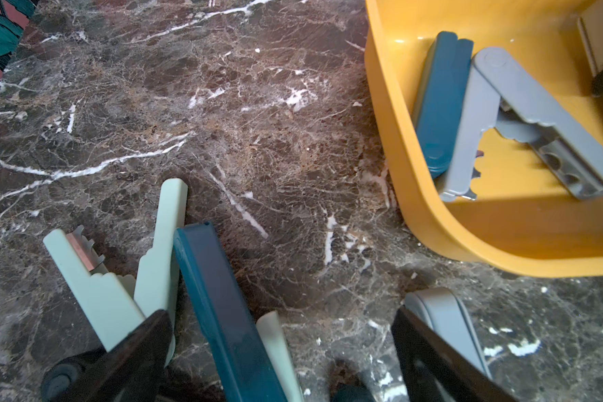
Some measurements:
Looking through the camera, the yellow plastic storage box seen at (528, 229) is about 17.8 cm away.
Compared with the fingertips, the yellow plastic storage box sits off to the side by 19.3 cm right.
